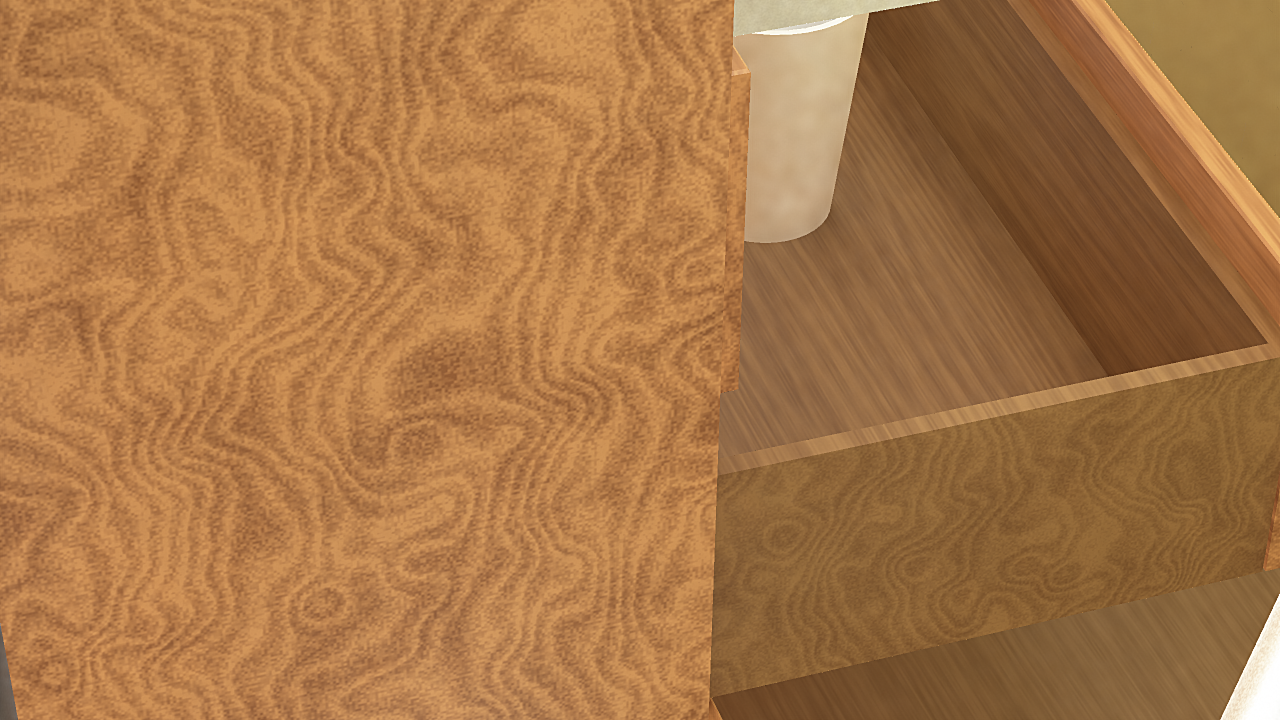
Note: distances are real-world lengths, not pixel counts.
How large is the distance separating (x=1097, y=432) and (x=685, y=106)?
0.780ft

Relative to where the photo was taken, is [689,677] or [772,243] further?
[772,243]

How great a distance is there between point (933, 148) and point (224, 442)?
1.616 ft

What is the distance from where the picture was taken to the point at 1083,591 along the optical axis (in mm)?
1199

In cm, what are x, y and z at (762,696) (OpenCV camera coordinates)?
(5.0, 13.7, 137.9)

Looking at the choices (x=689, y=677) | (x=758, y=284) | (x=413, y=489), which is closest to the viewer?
(x=413, y=489)

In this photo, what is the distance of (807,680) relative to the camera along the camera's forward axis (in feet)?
4.550

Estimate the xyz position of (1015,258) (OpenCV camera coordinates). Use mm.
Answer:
(151, -41, 1363)

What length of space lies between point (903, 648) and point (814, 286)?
207mm

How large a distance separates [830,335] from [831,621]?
18.5cm

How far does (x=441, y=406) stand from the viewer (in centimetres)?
102.9

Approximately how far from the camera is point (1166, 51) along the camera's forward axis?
5.002 feet

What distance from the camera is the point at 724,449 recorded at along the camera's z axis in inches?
49.94

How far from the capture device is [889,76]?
4.798 ft

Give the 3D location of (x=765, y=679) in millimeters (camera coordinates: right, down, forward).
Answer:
(43, 110, 1174)

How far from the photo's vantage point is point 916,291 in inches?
52.95

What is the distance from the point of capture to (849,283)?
1348mm

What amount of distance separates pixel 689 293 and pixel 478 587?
12.3 cm

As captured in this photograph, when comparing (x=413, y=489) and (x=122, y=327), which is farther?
(x=413, y=489)

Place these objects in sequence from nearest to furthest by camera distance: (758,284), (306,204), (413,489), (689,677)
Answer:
(306,204) → (413,489) → (689,677) → (758,284)

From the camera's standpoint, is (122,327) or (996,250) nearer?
(122,327)

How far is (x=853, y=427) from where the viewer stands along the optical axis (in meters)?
1.279

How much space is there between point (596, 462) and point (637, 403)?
25 millimetres
